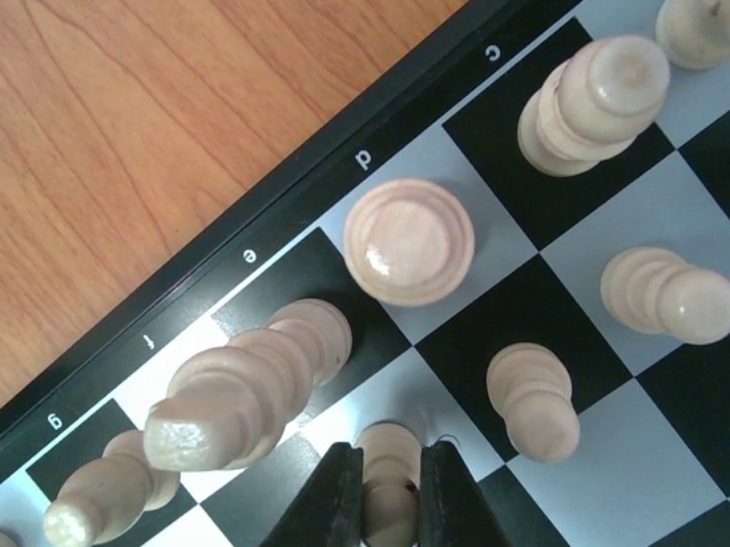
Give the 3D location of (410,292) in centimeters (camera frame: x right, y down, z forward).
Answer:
(0.5, 0.2, 6.1)

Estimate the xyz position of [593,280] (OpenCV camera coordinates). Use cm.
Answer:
(4.5, 0.1, 10.0)

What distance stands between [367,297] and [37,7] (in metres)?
0.110

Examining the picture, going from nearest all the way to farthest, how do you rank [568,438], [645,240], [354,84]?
[568,438] → [645,240] → [354,84]

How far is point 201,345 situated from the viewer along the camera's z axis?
0.381 feet

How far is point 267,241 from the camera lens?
0.111m

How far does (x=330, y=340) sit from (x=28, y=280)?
0.309 feet

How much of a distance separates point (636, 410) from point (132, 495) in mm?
94

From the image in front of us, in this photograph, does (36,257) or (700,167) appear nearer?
(700,167)

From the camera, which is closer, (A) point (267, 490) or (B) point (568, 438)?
(B) point (568, 438)

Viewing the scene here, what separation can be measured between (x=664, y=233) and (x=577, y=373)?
0.105ft

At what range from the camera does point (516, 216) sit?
0.102 m

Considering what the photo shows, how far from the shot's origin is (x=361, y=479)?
8.4cm

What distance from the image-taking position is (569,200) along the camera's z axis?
3.92 inches

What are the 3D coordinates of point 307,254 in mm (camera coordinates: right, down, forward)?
(-12, -4, 110)

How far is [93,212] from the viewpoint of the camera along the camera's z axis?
0.136 meters

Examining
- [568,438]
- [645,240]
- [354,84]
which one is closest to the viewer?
[568,438]

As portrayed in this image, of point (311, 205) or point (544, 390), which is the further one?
point (311, 205)

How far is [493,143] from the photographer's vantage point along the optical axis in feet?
0.331

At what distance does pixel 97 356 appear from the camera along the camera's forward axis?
0.396 feet

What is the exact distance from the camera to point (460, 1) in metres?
0.115

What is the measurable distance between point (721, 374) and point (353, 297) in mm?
75

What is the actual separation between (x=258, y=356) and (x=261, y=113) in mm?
75
